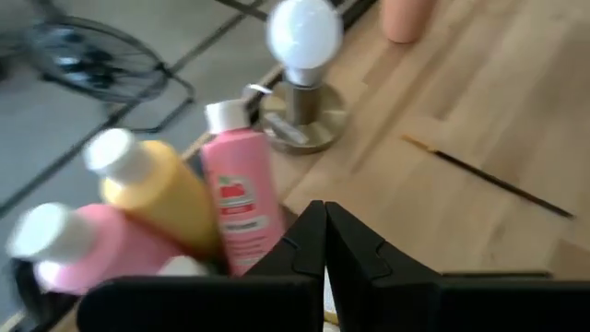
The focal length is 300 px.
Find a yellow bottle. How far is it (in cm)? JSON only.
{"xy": [150, 185], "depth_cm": 17.2}
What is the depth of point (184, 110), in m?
1.58
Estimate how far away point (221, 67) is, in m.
1.71
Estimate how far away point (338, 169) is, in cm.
32.5
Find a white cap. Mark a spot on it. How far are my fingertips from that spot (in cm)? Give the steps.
Where the fingertips would meet: pixel (324, 220), depth ≈ 11.0 cm
White cap: pixel (52, 236), depth ≈ 14.0 cm
Ahead = object depth − fingertip depth = 14.0 − 11.0 = 3.0 cm
Right of the fingertips ≈ -12.7 cm
Down from the fingertips ≈ 1.3 cm
Total distance = √(ahead² + right² + down²) = √(3.0² + (-12.7)² + 1.3²) = 13.1 cm
